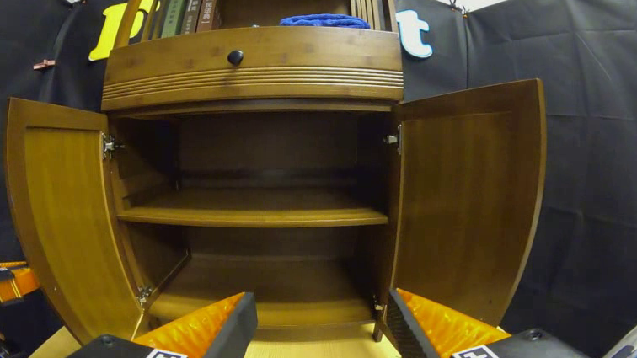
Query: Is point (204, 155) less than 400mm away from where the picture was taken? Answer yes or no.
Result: No
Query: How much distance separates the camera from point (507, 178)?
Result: Point (507, 178) sits about 221mm away.
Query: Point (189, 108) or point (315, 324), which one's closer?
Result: Point (189, 108) is nearer the lens.
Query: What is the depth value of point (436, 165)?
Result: Around 351mm.
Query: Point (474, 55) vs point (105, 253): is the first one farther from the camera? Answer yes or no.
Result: Yes
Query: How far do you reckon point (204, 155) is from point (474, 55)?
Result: Around 1348mm, point to point.
